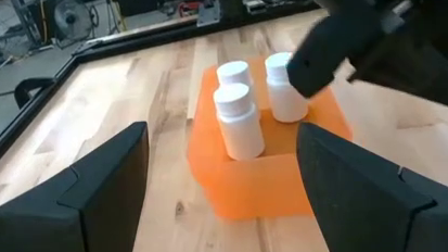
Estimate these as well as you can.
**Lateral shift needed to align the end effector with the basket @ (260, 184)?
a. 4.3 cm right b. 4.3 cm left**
a

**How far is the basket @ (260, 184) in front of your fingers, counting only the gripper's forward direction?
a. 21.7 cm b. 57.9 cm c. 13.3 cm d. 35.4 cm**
c

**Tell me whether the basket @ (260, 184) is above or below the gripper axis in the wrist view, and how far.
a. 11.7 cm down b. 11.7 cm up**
a

